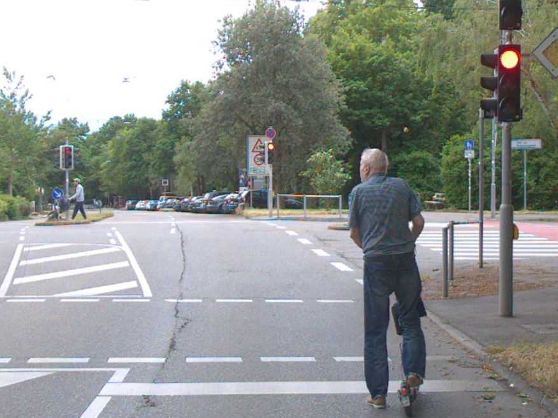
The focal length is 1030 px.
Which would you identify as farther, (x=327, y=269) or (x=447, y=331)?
(x=327, y=269)

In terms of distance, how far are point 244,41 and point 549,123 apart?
17.6m

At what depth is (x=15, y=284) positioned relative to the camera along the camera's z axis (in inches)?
644

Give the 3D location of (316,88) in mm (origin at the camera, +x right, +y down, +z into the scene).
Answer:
(1918, -5799, 51857)

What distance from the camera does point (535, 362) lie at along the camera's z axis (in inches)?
327

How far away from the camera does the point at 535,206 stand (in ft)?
143

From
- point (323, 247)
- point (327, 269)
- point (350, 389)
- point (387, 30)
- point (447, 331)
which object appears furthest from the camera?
point (387, 30)

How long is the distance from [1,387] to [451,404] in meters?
3.51

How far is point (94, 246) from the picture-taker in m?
24.0

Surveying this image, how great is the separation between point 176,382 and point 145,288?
7347 mm

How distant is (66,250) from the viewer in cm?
2315

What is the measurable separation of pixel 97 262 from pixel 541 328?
11.2m

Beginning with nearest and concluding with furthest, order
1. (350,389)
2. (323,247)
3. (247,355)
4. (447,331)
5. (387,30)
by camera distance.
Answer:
1. (350,389)
2. (247,355)
3. (447,331)
4. (323,247)
5. (387,30)

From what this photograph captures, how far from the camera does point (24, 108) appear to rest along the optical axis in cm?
6217

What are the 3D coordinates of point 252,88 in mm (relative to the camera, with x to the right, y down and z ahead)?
(-1364, -5889, 52625)

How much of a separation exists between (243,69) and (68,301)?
3833 cm

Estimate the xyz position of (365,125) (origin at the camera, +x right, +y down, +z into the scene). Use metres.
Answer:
(5.12, -4.68, 60.53)

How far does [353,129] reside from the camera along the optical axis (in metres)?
63.9

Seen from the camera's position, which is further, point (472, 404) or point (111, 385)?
point (111, 385)

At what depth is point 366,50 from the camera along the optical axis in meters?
61.6

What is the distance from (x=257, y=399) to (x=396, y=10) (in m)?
65.5

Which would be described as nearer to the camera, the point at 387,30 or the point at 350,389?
the point at 350,389

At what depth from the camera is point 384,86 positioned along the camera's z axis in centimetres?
6231
